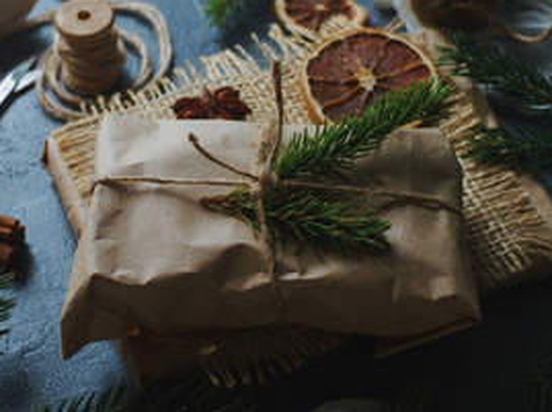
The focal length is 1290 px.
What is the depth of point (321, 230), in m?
0.52
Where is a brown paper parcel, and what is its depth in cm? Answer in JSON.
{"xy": [230, 263], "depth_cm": 51.9}
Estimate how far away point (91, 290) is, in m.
0.52
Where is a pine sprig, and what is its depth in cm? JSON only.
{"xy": [325, 162], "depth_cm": 52.6}
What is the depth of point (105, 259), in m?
0.52
